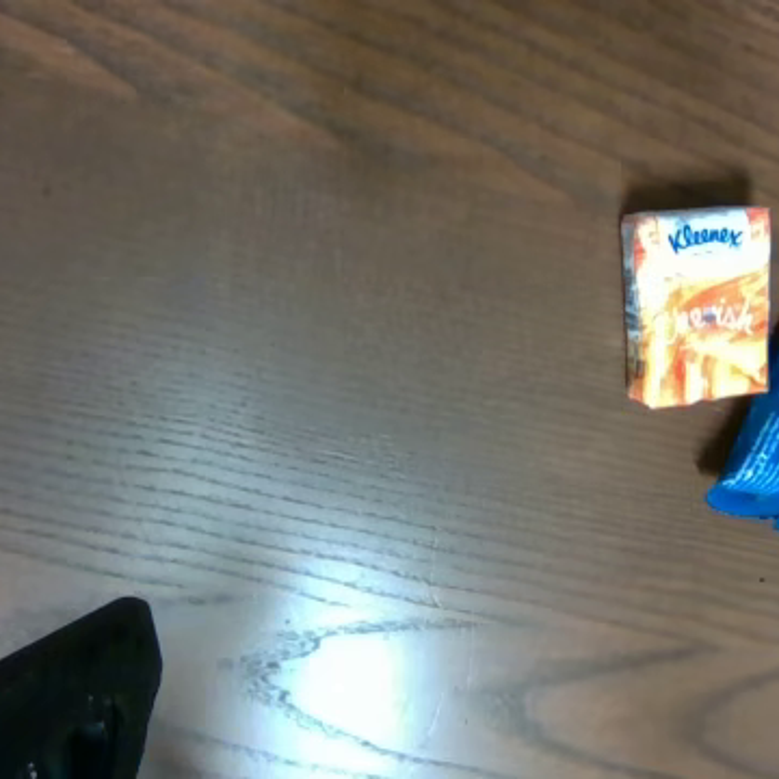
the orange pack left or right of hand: right
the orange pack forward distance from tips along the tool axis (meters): 0.18
